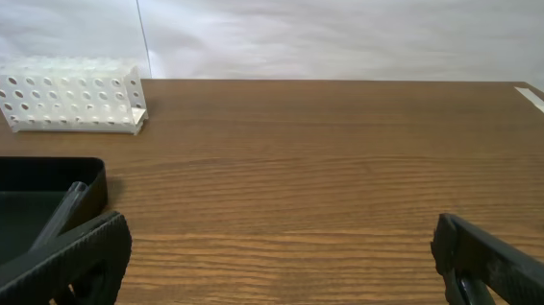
Distance between end-effector fingertips and the black tray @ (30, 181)?
A: 359 mm
B: 54 mm
C: 102 mm
D: 192 mm
Answer: A
